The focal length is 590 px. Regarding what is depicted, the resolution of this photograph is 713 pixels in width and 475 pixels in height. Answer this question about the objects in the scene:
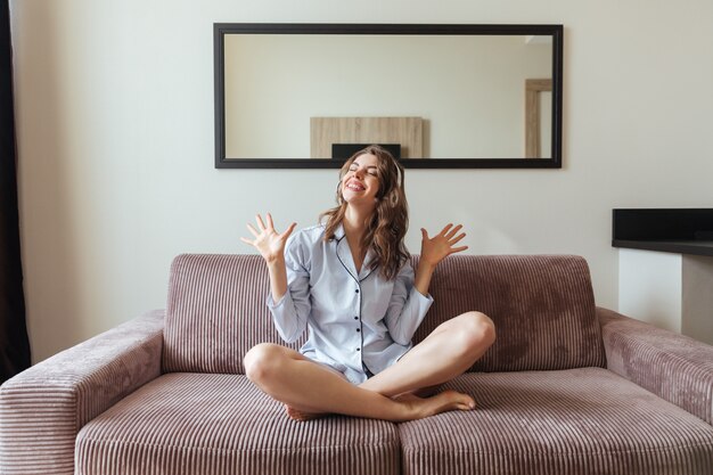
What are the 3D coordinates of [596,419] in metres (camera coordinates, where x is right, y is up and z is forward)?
(0.60, -0.46, 1.49)

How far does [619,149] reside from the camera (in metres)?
2.58

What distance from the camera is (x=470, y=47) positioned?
2527mm

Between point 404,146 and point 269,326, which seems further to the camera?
point 404,146

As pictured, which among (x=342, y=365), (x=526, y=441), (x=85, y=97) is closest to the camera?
(x=526, y=441)

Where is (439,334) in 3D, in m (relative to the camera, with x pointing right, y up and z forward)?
(0.23, -0.27, 1.65)

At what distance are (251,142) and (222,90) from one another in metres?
0.25

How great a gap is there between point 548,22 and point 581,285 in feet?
3.92

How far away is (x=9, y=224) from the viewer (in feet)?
7.97

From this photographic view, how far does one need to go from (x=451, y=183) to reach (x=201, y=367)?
1289mm

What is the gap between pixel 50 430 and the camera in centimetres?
144

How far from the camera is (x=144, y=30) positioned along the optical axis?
2506 millimetres

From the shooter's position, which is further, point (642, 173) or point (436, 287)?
point (642, 173)

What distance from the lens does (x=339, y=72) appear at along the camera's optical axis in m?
2.52

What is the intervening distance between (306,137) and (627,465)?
1701 mm

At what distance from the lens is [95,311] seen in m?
2.57

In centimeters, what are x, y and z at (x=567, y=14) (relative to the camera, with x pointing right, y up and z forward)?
(90, 95, 254)

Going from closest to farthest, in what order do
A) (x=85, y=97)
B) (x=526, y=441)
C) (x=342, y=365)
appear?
1. (x=526, y=441)
2. (x=342, y=365)
3. (x=85, y=97)

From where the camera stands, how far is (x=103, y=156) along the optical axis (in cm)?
253

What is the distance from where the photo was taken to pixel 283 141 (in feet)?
8.25

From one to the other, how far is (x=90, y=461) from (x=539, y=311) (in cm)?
141

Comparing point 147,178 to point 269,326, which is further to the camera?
point 147,178

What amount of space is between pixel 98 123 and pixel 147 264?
2.08 ft
